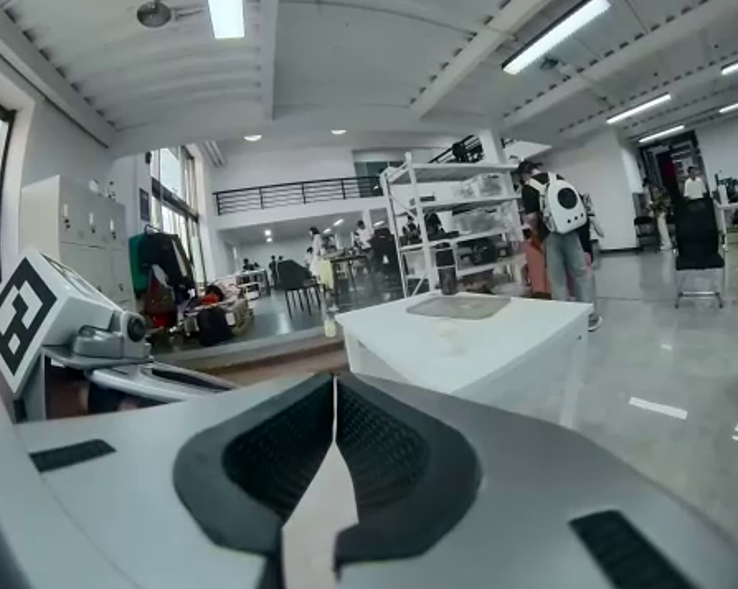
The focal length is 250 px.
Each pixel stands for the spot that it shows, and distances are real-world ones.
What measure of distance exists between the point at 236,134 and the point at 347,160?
4.74 meters

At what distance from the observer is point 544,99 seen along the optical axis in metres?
2.77

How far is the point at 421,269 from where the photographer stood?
2.93m

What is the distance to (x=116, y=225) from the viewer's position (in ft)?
5.03

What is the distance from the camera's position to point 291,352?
2.47 meters

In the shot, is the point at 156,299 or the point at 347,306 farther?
the point at 347,306

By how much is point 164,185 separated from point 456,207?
5581mm

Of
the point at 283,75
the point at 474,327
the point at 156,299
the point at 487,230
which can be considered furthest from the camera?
the point at 487,230

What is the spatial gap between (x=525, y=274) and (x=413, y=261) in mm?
2038

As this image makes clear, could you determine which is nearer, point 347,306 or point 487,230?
point 487,230

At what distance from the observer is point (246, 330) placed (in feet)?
10.39

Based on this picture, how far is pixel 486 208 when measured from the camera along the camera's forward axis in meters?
2.94

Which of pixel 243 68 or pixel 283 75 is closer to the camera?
pixel 243 68

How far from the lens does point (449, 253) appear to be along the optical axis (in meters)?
1.18

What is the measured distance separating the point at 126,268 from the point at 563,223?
3.86 m

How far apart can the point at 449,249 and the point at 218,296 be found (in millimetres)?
3038

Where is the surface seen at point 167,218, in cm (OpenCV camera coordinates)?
(-426.0, -148.3, 413.1)

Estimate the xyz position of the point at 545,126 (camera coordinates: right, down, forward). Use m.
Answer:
(3.609, -3.117, 3.757)

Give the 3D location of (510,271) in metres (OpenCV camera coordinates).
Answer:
(2.359, -0.323, 3.924)

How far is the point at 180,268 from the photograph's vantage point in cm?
275.8

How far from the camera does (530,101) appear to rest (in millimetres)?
2950

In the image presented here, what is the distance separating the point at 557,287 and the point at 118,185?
5.06m

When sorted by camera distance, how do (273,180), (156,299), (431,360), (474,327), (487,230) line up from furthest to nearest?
(273,180) → (487,230) → (156,299) → (474,327) → (431,360)
